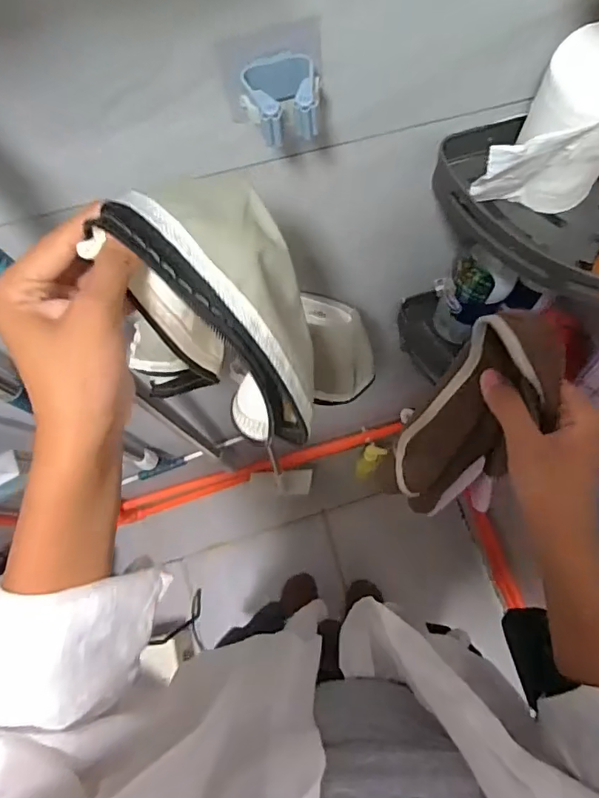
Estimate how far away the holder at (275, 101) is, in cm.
33.8
